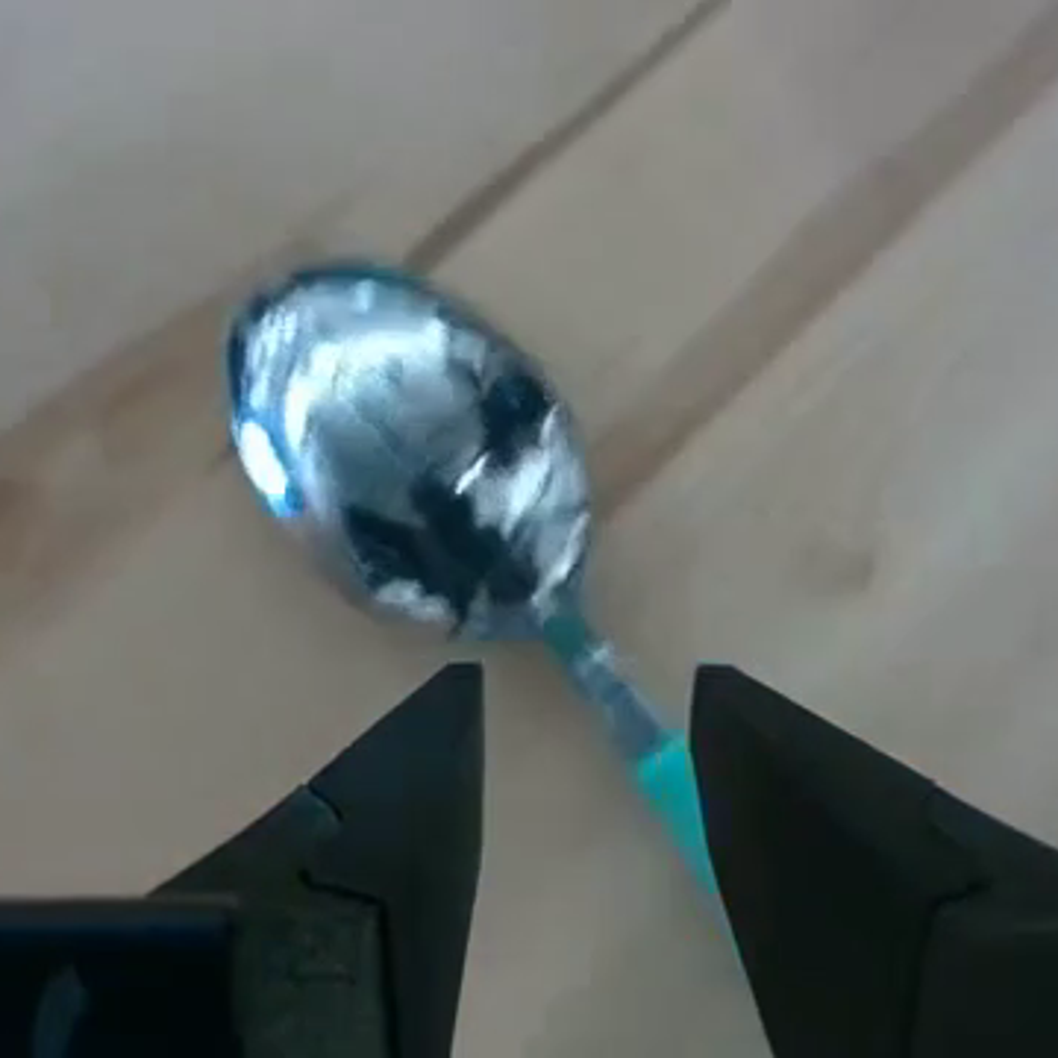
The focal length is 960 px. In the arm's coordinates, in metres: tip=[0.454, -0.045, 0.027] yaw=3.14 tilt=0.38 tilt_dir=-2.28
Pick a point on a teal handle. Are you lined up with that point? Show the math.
Teal handle: pixel (662, 774)
Spot straight below the gripper: (523, 657)
Error right in the image ≈ 0.020 m
Error up in the image ≈ -0.017 m
Image right, in the arm's axes = (cos(yaw), sin(yaw)) = (cos(3.14), sin(3.14)) = (-1.000, 0.002)
Image up, in the arm's axes = (-sin(yaw), cos(yaw)) = (-0.002, -1.000)
Move = error right * image right + error up * image up = 0.020 * (-1.000, 0.002) + (-0.017) * (-0.002, -1.000) = (-0.020, 0.017) m
New position = tip + move = (0.454, -0.045) + (-0.020, 0.017) = (0.434, -0.028) m
Length of the move = sqrt((-0.020)^2 + 0.017^2) = 0.026 m
Lined up (within 0.02 m)? 0.026 >= 0.02, so no
